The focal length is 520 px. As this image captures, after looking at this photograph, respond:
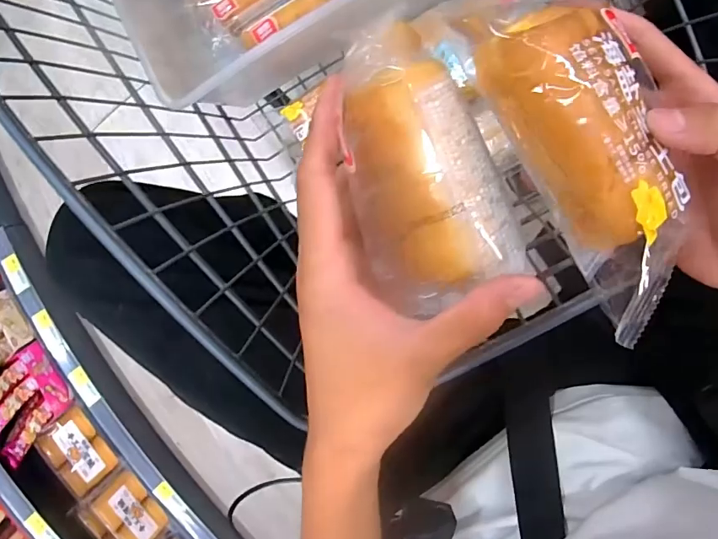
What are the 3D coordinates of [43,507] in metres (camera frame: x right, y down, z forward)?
(-1.445, 0.996, 1.827)

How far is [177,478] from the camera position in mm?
1140

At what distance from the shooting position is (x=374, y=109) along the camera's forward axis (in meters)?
0.190

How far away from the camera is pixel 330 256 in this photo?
0.208 metres

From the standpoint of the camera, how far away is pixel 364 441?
219 mm

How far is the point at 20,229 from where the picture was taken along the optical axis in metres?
0.989

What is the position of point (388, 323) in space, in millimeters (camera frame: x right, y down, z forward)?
(12, 22, 206)

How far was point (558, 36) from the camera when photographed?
154mm

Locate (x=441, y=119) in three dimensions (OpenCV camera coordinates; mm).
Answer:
(28, -53, 175)

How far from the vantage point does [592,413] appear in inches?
12.23

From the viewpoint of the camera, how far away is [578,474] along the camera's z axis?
295 millimetres

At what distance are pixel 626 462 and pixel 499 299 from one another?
0.191 m

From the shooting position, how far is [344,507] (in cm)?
23.0
